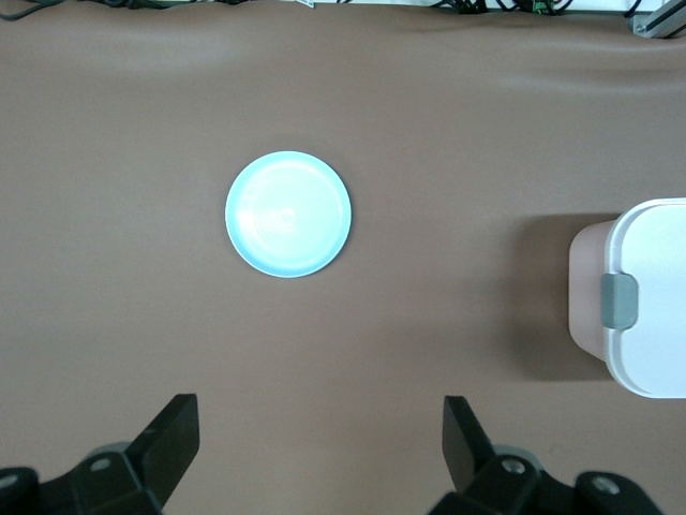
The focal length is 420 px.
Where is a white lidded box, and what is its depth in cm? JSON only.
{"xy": [643, 311], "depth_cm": 48.5}
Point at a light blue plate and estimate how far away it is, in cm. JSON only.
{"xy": [287, 212], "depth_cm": 62.5}
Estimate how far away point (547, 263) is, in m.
0.636
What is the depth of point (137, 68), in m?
0.623
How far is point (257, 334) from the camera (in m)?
0.639
